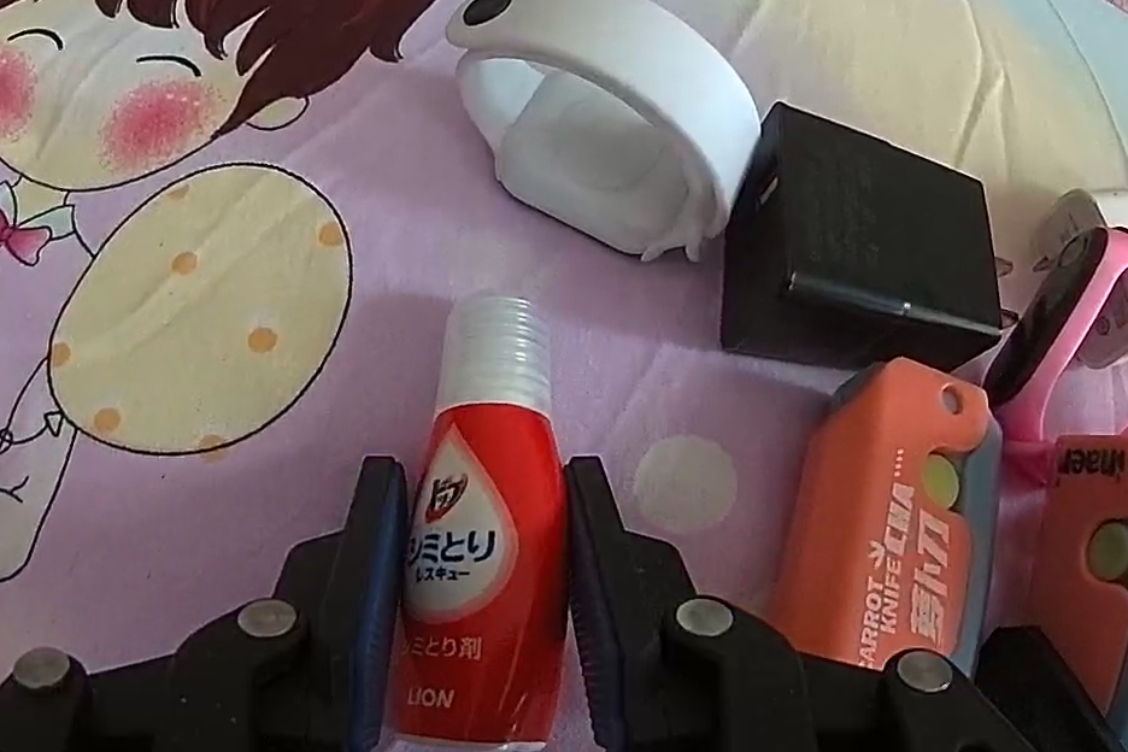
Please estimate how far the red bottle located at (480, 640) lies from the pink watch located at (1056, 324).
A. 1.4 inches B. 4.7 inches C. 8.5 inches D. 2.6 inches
B
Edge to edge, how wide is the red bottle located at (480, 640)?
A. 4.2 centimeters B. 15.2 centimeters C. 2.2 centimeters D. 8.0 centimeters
C
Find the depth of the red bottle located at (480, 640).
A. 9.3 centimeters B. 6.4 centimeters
A
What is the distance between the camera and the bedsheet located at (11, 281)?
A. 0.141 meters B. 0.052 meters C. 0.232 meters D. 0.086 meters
A
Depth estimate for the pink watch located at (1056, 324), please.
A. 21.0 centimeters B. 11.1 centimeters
B
